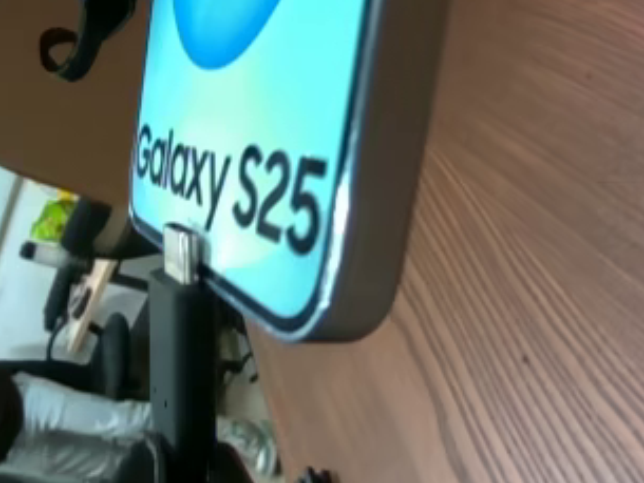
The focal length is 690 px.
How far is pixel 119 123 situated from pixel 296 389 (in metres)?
0.377

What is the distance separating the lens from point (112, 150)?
79.5 centimetres

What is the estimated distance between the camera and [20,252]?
220.5 cm

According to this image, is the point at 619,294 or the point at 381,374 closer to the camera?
the point at 619,294

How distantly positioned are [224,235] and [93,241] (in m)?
1.622

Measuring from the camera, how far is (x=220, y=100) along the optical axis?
8.1 centimetres

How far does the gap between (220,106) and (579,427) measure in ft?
1.117

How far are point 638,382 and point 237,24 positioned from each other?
1.072 ft

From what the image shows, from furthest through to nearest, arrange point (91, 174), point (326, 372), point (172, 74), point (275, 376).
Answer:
point (91, 174) > point (275, 376) > point (326, 372) > point (172, 74)

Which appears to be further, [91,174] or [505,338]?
[91,174]

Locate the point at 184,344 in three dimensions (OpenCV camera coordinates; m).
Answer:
(-0.018, 0.013, 0.088)

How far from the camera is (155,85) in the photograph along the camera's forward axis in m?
0.105

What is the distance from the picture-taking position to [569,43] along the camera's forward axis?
453 millimetres

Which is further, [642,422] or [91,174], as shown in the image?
[91,174]

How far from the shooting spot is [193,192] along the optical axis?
0.286 feet

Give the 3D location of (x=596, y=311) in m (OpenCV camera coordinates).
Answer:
(0.136, 0.035, 0.383)

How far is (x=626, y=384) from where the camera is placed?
357 mm

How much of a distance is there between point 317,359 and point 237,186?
1.797ft

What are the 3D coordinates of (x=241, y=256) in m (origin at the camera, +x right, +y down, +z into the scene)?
(-0.009, 0.002, 0.074)

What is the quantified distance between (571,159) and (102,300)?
2.156 metres

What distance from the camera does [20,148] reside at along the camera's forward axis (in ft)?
2.486

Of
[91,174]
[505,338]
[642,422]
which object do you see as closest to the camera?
[642,422]

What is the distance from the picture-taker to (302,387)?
0.622 meters
